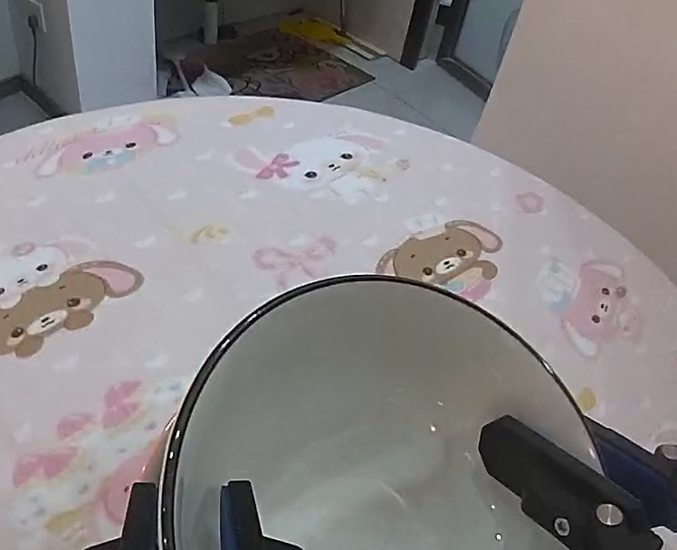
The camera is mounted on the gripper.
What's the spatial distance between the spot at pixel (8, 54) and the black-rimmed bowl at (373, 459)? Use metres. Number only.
1.792
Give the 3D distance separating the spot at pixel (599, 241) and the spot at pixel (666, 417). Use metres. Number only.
0.130
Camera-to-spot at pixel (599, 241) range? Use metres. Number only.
0.358
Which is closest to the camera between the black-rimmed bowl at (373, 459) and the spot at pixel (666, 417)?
black-rimmed bowl at (373, 459)
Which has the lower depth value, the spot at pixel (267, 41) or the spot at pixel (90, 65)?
spot at pixel (90, 65)
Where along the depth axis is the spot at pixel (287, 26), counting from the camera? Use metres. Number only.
2.103
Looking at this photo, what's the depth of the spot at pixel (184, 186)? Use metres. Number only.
0.300
